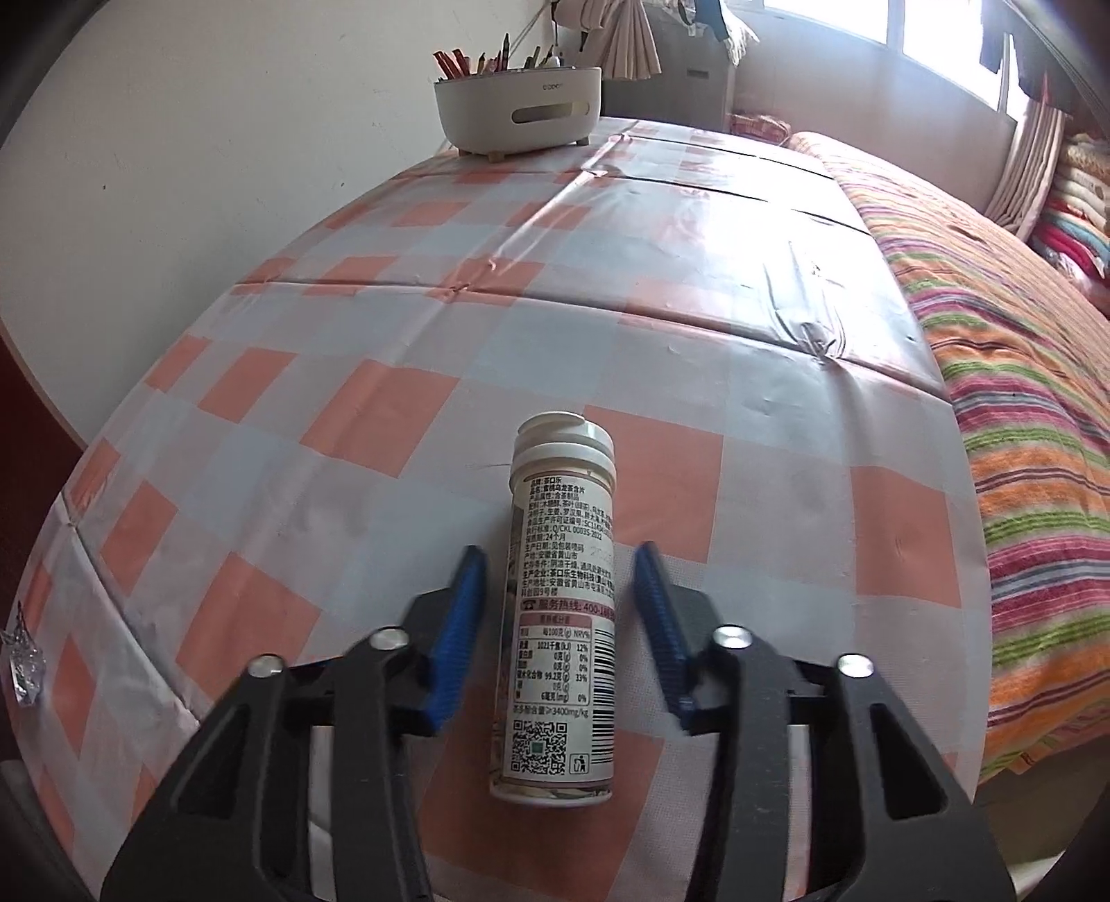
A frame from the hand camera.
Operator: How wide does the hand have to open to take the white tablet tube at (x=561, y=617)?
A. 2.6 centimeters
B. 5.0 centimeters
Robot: A
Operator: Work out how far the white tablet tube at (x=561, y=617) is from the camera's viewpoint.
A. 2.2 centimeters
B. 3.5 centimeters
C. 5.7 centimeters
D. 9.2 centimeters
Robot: D
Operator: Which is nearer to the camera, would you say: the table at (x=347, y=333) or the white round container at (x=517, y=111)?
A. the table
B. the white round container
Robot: A
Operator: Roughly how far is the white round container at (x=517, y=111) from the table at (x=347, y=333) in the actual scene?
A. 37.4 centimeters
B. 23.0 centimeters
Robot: A
